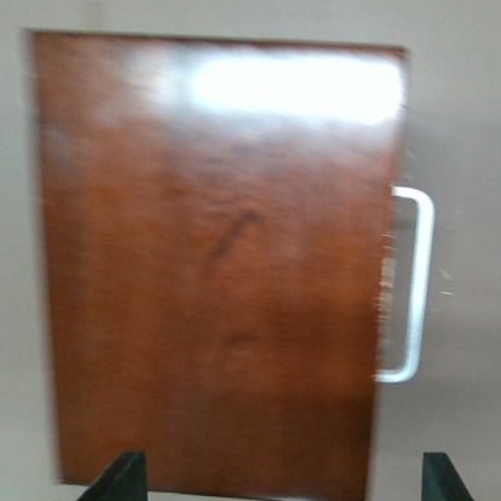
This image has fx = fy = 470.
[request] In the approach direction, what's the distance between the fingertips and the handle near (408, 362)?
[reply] ~27.6 cm
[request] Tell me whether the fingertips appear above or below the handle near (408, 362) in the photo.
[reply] below
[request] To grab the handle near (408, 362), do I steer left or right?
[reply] right
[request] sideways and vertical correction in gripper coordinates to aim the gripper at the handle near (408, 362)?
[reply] right 9.9 cm, down 3.2 cm
